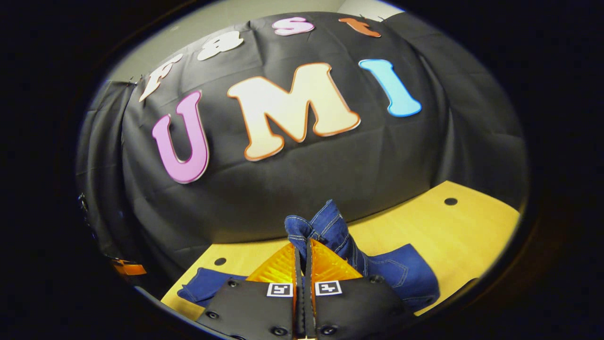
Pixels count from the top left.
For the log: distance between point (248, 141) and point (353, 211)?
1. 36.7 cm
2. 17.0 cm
1
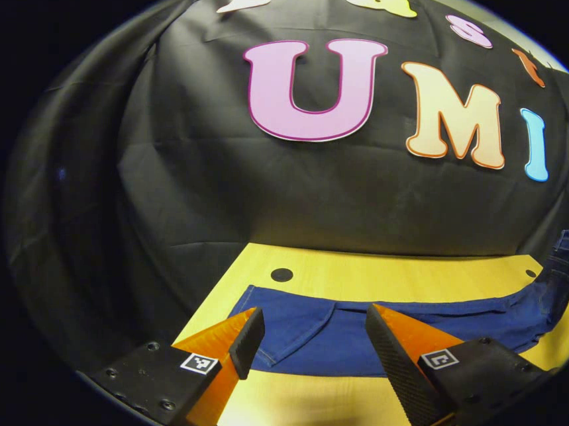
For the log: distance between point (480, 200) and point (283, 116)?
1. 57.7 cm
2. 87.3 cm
1
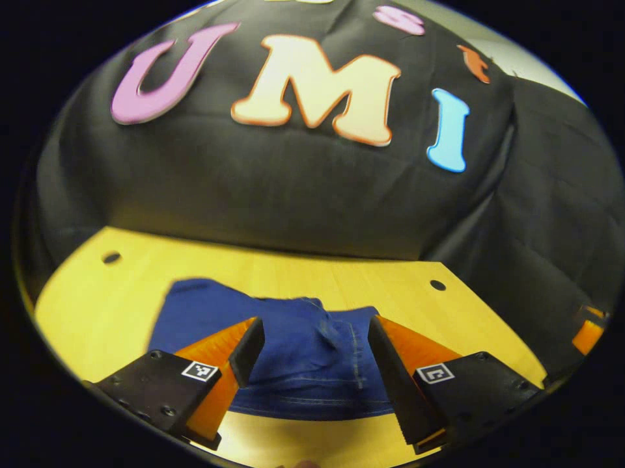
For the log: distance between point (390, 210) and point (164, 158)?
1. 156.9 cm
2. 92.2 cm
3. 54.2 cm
3
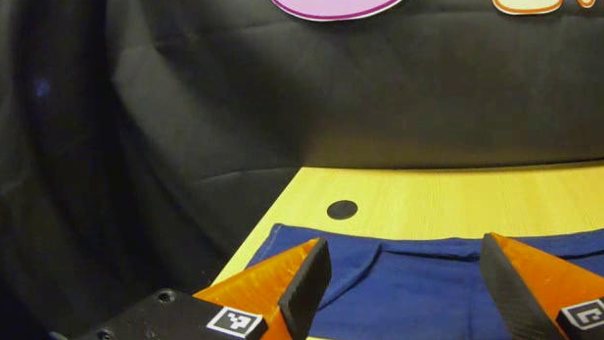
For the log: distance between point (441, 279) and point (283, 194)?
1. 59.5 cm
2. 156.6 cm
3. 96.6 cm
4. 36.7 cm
4
